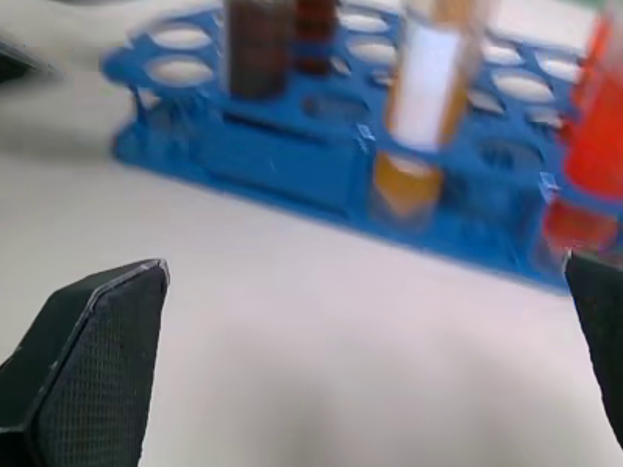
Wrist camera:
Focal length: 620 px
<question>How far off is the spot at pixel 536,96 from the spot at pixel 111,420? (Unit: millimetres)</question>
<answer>273 millimetres.</answer>
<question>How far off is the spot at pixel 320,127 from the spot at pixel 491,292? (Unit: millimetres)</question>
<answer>91 millimetres.</answer>
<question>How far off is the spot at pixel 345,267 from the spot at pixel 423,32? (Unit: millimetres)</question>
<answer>90 millimetres.</answer>
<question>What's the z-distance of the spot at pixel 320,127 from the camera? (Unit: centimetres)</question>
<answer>23.9 centimetres.</answer>
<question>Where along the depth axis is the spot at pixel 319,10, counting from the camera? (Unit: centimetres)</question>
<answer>28.3 centimetres.</answer>
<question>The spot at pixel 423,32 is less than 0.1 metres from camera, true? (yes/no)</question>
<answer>No.</answer>
